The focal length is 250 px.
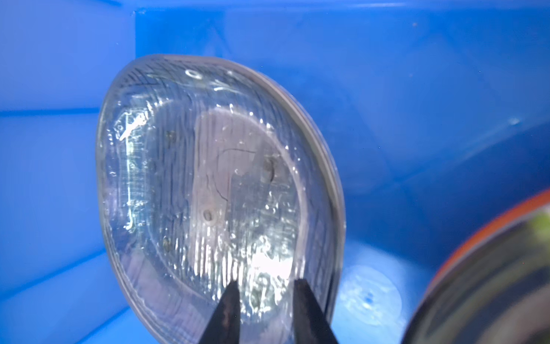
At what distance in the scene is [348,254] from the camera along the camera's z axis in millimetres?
114

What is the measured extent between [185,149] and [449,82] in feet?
0.376

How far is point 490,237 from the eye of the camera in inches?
2.63

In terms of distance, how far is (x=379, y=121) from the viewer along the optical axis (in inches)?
3.74

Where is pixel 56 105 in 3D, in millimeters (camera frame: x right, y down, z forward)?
(-123, -35, 133)

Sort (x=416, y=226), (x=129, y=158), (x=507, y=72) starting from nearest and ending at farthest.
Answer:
1. (x=507, y=72)
2. (x=416, y=226)
3. (x=129, y=158)

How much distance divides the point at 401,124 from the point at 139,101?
0.386ft

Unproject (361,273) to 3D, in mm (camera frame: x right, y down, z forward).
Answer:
(37, 40, 113)

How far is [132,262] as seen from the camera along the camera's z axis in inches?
5.90

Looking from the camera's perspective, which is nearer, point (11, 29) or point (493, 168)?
point (493, 168)

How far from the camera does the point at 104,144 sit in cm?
13.2

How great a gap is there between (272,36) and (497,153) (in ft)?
0.297

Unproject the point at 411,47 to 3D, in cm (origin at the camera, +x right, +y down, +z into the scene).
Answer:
(4.6, -4.0, 8.4)

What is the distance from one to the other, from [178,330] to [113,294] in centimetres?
9.3

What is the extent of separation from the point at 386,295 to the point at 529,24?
0.321 feet

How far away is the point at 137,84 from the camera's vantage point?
0.115 m

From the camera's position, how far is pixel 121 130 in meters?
0.128

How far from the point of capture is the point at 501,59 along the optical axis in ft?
0.243

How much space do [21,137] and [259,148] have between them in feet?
0.424

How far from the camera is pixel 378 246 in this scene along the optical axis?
106 mm

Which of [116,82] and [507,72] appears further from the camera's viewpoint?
[116,82]

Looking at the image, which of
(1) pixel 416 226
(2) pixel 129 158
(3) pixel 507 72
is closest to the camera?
(3) pixel 507 72

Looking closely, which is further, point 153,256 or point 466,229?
point 153,256
